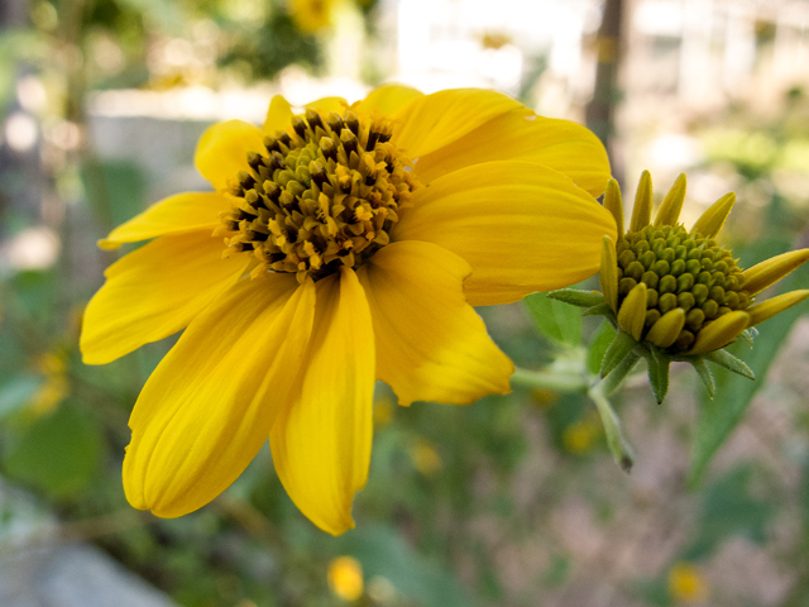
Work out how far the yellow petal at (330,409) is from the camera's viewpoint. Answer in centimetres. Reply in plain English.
The camera sees the yellow petal at (330,409) at a depth of 5.5 centimetres.
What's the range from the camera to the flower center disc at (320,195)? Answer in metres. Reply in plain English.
The z-distance from the camera to the flower center disc at (320,195) is 0.067 metres.
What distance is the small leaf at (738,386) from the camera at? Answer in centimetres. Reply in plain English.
The small leaf at (738,386) appears at a camera distance of 7.1 centimetres.
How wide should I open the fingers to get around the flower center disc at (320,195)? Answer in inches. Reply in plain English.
The true width of the flower center disc at (320,195) is 0.8 inches.
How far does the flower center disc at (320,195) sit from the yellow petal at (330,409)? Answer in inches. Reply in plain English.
Between the yellow petal at (330,409) and the flower center disc at (320,195), the distance is 0.9 inches.
